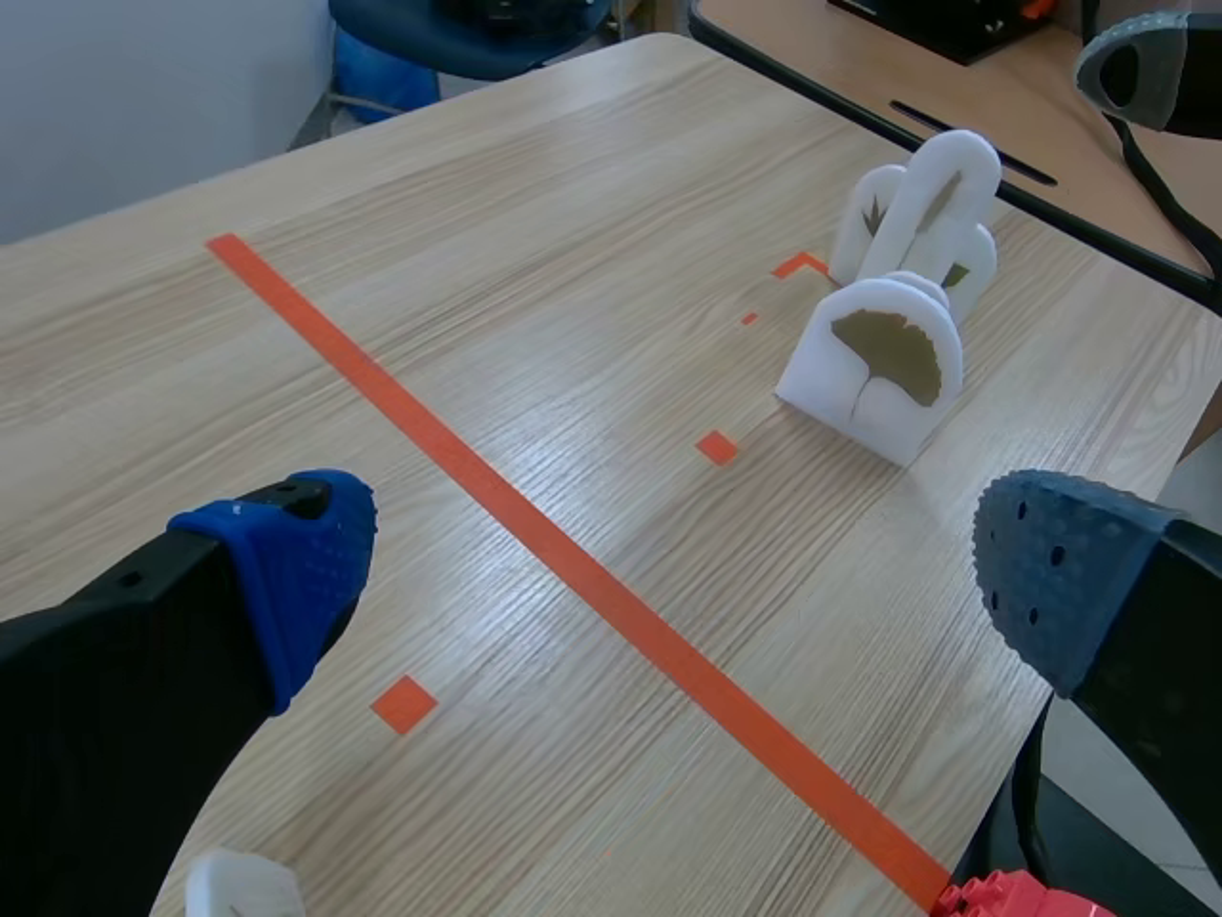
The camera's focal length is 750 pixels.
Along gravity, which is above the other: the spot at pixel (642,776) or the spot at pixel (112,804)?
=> the spot at pixel (112,804)
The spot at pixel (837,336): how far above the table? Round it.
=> approximately 2 inches
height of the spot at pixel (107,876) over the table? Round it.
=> approximately 9 inches
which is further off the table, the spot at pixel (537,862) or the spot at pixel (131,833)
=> the spot at pixel (131,833)
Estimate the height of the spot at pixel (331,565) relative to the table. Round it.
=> approximately 9 inches
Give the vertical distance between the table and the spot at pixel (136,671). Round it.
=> approximately 10 inches
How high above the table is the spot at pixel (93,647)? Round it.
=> approximately 10 inches
